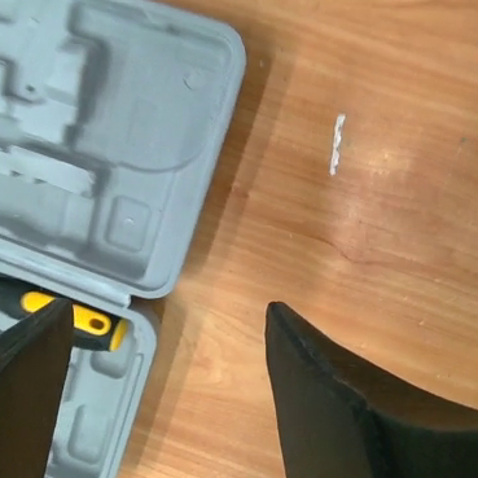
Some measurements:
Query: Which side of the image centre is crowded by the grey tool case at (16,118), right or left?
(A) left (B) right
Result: (A)
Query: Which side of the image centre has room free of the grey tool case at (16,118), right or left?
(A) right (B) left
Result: (A)
